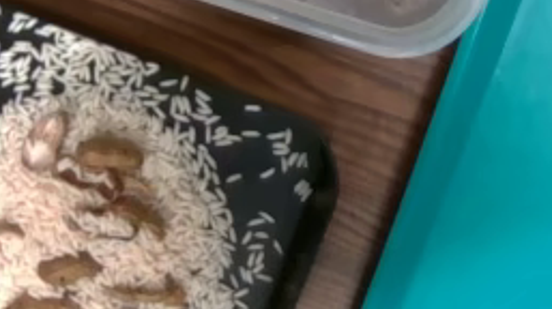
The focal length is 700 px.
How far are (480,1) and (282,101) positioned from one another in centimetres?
11.5

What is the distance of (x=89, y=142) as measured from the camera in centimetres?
27.7

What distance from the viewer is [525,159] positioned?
256 mm

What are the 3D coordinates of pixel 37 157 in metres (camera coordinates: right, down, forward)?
(-0.092, 0.001, 0.281)

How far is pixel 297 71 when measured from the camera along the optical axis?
10.43 inches

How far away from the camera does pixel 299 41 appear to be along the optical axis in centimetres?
26.3

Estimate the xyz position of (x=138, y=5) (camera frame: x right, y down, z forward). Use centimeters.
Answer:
(-5.1, -5.6, 27.0)

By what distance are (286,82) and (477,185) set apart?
0.271ft

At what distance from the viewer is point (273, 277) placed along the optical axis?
0.282 meters

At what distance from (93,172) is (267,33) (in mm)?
86

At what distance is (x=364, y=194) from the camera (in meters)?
0.271

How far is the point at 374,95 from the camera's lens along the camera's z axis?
261mm

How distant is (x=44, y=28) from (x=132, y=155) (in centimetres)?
5.9

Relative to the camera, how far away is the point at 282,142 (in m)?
0.269

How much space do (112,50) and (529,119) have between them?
159 millimetres

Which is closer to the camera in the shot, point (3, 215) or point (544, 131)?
point (544, 131)

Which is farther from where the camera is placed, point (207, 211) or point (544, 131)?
point (207, 211)

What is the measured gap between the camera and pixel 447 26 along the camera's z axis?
0.566 ft

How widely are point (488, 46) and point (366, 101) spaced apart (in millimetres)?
49

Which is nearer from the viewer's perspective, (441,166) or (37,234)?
(441,166)

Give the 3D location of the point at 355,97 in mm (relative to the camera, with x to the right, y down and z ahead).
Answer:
(31, -21, 263)
